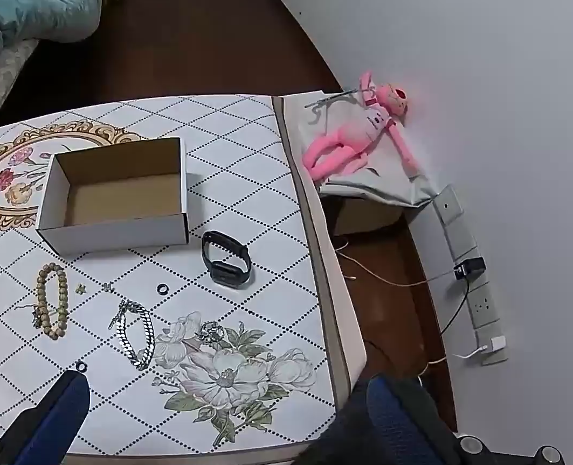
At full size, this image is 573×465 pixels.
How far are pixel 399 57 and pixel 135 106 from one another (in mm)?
743

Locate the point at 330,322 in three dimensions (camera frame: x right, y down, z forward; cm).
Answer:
(5.6, 10.8, 39.8)

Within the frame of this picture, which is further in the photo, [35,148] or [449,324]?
[449,324]

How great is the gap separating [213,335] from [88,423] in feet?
0.581

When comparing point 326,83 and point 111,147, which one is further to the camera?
point 326,83

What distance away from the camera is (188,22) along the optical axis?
1479mm

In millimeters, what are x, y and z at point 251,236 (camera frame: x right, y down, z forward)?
(-44, 5, 421)

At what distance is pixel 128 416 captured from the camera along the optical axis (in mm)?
284

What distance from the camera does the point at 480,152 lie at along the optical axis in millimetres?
644

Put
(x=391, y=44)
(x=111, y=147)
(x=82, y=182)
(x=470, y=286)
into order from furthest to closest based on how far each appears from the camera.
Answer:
(x=391, y=44), (x=470, y=286), (x=82, y=182), (x=111, y=147)

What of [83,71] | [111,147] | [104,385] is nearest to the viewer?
[104,385]

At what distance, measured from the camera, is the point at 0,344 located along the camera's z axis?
0.276 meters

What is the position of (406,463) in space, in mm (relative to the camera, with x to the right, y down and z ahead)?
(38, 63, 74)

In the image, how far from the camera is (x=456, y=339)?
75.1 cm

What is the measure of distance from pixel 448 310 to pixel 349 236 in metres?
0.359

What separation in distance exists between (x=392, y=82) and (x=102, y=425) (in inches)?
41.67

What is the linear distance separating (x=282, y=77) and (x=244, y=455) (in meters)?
1.372

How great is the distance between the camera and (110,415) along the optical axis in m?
0.280

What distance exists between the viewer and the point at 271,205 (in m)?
0.450

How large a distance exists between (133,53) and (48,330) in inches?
55.81

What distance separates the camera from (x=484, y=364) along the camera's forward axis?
0.645 meters

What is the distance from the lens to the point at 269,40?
1.482 m

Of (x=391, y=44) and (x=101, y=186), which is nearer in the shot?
(x=101, y=186)
